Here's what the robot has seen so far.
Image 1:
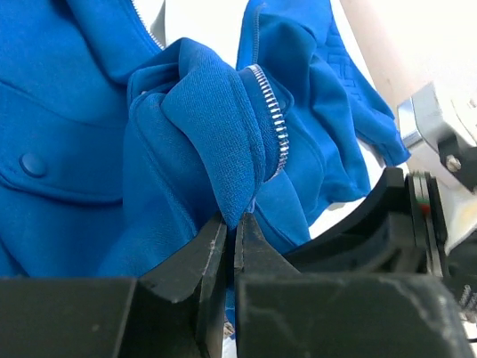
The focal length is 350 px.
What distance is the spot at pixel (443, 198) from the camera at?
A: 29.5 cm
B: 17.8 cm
B: 17.8 cm
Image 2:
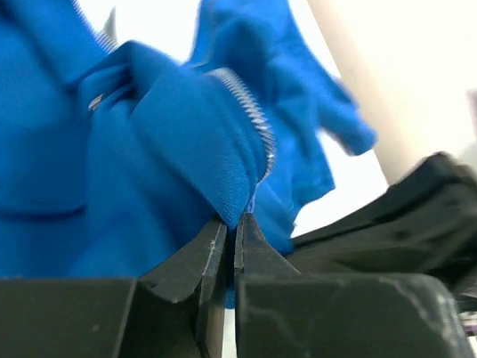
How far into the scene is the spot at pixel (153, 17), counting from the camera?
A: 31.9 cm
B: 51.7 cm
A: 31.9 cm
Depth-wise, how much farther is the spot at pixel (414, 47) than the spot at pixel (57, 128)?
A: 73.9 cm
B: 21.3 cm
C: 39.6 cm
C: 39.6 cm
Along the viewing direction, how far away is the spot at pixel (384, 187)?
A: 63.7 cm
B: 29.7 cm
A: 63.7 cm
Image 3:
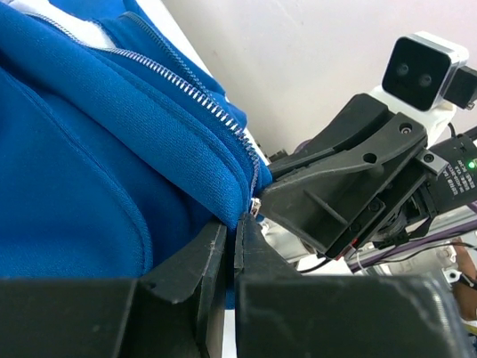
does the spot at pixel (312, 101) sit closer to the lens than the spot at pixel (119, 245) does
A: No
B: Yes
A: No
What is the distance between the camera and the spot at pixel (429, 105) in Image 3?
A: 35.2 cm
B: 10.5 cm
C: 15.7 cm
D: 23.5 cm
D: 23.5 cm
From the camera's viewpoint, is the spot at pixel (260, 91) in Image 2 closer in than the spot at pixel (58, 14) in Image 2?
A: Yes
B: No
B: No
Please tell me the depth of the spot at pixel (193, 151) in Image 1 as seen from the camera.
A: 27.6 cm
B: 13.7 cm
B: 13.7 cm
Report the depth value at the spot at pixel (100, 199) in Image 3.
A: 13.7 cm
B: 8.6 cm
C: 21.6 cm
A: 13.7 cm
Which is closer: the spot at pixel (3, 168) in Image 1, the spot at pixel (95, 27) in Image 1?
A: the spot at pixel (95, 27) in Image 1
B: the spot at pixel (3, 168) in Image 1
B: the spot at pixel (3, 168) in Image 1
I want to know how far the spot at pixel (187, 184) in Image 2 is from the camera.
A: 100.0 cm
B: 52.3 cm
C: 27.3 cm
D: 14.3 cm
D: 14.3 cm
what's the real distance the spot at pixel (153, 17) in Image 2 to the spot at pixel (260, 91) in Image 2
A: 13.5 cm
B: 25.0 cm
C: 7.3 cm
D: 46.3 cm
A: 13.5 cm
